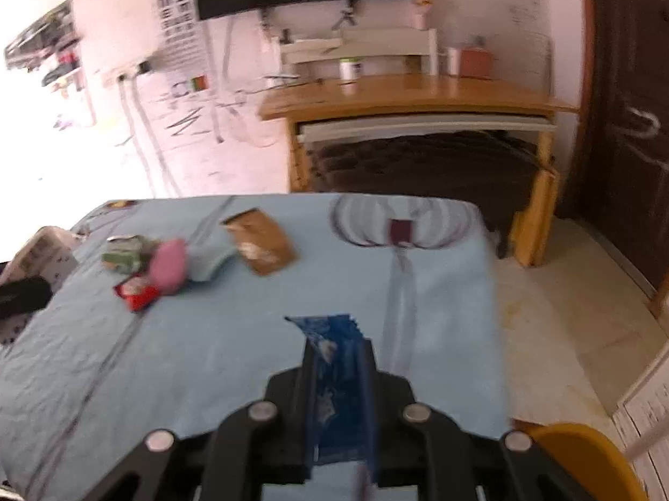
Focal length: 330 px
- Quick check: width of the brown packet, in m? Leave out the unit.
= 0.043
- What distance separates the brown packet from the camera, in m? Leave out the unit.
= 0.280
